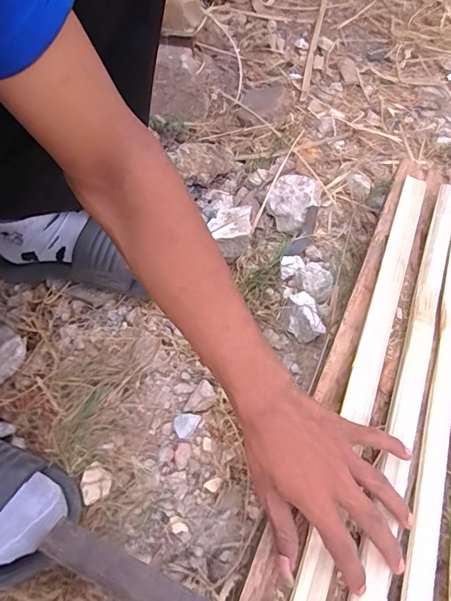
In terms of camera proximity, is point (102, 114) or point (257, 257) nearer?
point (102, 114)

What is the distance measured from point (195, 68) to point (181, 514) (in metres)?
0.729

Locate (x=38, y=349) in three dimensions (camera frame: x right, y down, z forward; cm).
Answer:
(-20.6, 4.9, 53.1)

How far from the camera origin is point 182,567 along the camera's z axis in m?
0.445

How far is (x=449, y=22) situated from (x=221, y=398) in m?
0.963

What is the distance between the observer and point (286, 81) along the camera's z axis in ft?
2.527

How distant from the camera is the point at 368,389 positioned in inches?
17.07

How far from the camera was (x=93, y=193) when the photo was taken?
0.312 m

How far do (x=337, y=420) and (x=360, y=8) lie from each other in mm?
979

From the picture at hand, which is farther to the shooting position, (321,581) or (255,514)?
(255,514)

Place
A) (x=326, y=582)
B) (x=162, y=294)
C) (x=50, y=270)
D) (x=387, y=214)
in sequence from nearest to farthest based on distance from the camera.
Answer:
(x=162, y=294), (x=326, y=582), (x=387, y=214), (x=50, y=270)

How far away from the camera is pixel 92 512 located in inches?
18.06

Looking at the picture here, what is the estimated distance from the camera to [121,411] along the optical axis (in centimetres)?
50.8

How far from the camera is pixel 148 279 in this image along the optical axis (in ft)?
1.125

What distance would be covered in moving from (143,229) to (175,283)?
46 millimetres

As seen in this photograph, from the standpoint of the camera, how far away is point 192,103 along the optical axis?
29.18 inches

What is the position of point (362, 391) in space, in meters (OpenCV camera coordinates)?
(0.134, 0.085, 0.431)

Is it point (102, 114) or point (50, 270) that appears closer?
point (102, 114)

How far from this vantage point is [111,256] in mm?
537

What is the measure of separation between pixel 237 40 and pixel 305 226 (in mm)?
566

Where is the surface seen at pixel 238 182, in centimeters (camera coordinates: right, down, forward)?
(2.1, -17.9, 63.4)

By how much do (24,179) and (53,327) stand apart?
0.176 meters

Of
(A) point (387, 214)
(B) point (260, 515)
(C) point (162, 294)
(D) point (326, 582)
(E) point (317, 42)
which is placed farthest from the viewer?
(E) point (317, 42)
